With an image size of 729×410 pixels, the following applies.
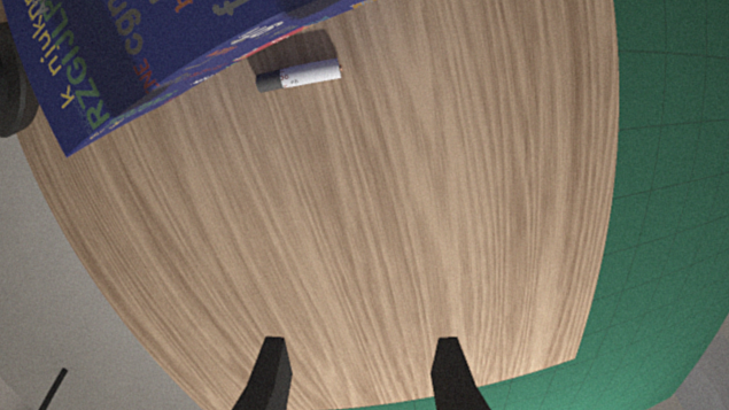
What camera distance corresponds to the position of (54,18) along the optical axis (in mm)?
74

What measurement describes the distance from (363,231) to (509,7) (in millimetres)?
160

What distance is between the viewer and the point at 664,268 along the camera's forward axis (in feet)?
0.82

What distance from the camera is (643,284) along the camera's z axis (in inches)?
10.14

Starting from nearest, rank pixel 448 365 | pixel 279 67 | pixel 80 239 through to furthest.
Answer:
pixel 448 365 → pixel 279 67 → pixel 80 239

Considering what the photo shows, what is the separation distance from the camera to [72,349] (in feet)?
4.69

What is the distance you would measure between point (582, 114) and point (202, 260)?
27.7 cm

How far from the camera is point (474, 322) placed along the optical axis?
0.872 ft

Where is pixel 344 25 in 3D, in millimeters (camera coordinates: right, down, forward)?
(-10, -92, 162)

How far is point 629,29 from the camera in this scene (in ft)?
0.51

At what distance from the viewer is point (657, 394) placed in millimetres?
405

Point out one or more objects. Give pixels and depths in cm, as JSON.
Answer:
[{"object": "battery", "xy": [299, 75], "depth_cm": 16.5}]

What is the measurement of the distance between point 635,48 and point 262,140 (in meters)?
0.24

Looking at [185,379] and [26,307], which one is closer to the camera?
[185,379]

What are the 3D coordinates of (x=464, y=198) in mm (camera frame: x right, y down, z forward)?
(62, -4, 211)

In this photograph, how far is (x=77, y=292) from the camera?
46.53 inches

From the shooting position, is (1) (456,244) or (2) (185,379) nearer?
(1) (456,244)

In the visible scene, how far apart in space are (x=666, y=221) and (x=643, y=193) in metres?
0.05
